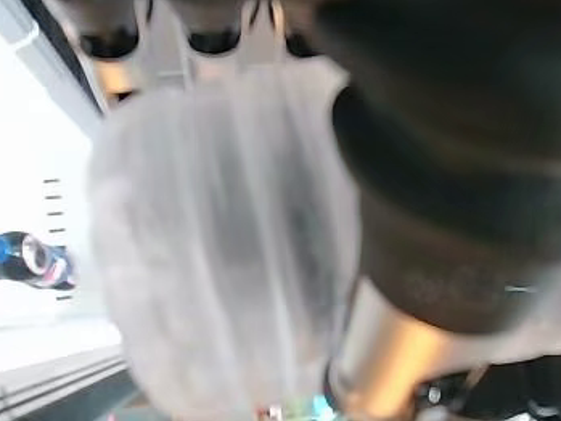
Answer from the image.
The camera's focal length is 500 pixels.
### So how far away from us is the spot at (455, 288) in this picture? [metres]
0.085m

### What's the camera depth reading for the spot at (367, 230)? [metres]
0.089m

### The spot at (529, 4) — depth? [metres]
0.057m

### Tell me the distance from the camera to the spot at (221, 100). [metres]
0.136m

